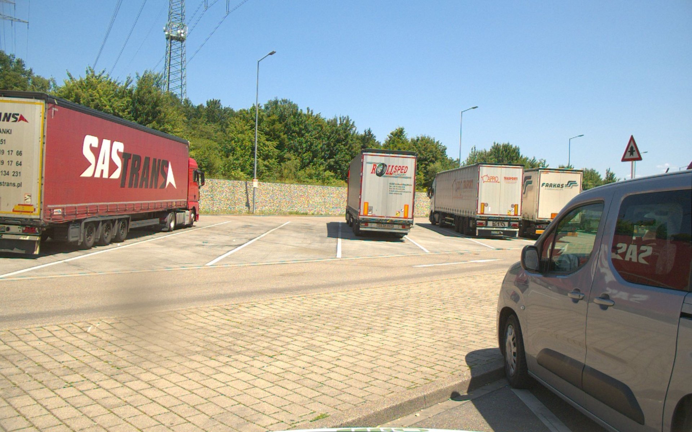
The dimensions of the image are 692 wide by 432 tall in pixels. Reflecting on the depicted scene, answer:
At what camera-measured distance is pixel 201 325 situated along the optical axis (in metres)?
6.82

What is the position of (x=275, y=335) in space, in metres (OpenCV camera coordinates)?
(-0.85, 1.31, 6.53)

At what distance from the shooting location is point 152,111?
45.2 meters

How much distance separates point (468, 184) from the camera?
34357mm

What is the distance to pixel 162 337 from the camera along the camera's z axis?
20.4ft

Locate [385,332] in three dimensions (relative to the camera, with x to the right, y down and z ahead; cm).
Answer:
(40, 135, 684)

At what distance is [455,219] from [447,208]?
2.35m

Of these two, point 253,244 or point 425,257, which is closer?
point 425,257

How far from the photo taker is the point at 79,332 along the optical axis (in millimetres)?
6260

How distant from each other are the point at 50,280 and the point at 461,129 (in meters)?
61.4

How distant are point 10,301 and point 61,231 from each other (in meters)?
7.73

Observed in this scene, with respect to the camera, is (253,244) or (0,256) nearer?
(0,256)

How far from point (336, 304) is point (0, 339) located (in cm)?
431

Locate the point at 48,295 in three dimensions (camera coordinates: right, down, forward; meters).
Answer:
(-5.09, 1.33, 9.77)

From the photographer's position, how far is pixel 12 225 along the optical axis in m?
16.1

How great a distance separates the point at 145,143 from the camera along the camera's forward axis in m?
21.8

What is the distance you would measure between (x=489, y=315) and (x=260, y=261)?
997 cm

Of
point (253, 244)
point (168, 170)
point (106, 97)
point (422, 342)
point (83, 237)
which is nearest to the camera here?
point (422, 342)

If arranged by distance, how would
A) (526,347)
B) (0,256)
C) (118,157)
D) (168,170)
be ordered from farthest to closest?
1. (168,170)
2. (118,157)
3. (0,256)
4. (526,347)

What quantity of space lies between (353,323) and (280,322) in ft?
2.93

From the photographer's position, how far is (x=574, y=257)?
14.7 ft

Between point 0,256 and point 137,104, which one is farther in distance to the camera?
point 137,104

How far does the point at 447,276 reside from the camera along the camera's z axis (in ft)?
44.1
